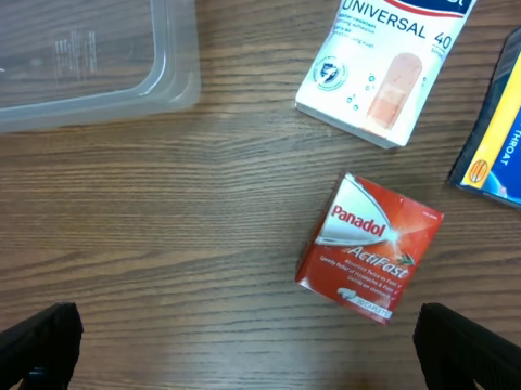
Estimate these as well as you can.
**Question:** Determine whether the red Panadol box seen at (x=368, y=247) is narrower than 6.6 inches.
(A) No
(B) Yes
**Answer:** (B)

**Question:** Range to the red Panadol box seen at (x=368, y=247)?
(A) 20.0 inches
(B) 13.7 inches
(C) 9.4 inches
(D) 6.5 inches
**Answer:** (C)

